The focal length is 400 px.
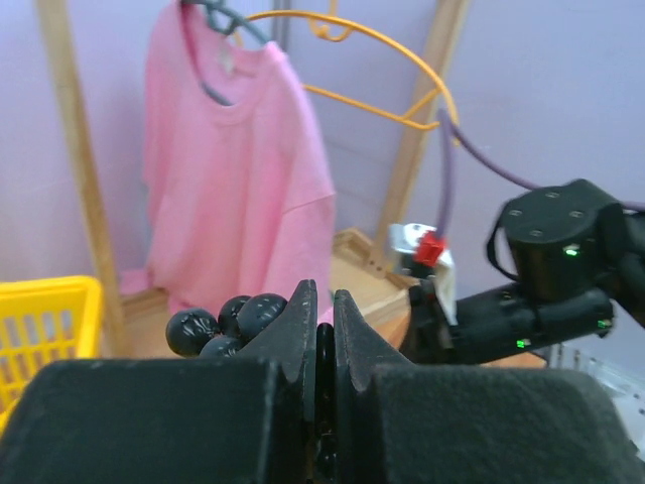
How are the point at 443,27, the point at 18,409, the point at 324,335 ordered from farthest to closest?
the point at 443,27, the point at 324,335, the point at 18,409

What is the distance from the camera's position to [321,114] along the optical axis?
2.780 ft

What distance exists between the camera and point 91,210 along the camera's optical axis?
40.3cm

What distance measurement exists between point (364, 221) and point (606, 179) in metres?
0.472

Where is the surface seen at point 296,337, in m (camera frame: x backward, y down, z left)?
(-0.093, 0.022, 0.008)

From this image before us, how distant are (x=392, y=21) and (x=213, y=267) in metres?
0.505

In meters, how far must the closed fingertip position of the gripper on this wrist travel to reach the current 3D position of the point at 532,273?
0.190

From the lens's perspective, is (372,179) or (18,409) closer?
(18,409)

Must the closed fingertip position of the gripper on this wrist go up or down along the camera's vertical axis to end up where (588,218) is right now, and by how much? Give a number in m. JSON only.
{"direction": "up", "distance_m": 0.036}

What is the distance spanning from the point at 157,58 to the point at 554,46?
1.796ft

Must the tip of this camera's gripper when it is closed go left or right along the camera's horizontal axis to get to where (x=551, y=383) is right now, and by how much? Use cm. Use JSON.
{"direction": "right", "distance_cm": 2.0}

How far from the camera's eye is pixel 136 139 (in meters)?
0.639

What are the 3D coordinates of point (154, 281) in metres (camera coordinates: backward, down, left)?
(-0.652, 0.060, 0.290)

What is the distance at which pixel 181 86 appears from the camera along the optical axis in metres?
0.481

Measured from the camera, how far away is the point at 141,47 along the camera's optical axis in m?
0.584

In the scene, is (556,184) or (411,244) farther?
(556,184)

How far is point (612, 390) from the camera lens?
2.310 feet

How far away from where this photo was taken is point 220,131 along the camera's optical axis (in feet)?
1.463

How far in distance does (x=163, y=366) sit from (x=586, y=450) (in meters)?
0.035

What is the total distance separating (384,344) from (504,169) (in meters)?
0.653

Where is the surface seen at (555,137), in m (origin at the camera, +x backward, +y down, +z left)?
(-0.594, -0.165, -0.346)

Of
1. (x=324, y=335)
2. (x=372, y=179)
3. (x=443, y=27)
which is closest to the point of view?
(x=324, y=335)

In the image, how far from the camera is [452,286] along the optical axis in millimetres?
299

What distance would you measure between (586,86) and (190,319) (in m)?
0.629

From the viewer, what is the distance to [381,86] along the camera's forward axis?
2.464 feet

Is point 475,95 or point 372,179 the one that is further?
point 372,179

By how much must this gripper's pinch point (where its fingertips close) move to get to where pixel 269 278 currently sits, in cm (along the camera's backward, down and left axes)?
(-24.8, 1.5, 5.9)
